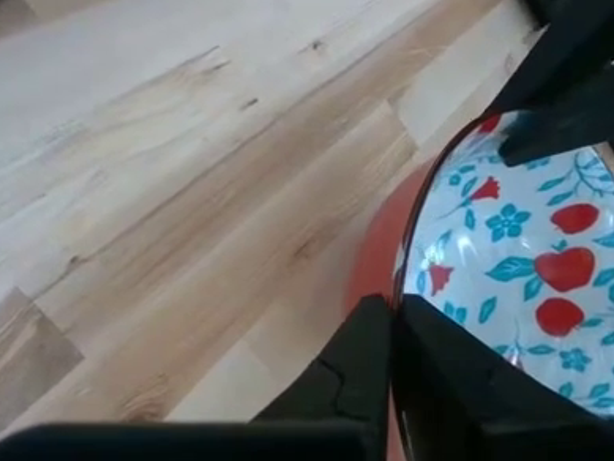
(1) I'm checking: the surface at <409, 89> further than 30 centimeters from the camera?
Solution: yes
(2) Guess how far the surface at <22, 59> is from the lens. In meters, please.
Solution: approx. 0.239 meters
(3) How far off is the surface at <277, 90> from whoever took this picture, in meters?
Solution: approx. 0.317 meters
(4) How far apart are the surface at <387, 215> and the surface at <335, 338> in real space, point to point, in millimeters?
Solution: approx. 50 millimeters
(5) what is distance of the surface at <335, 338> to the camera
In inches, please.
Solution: approx. 3.3 inches
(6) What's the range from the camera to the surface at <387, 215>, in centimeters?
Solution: approx. 12.6 centimeters
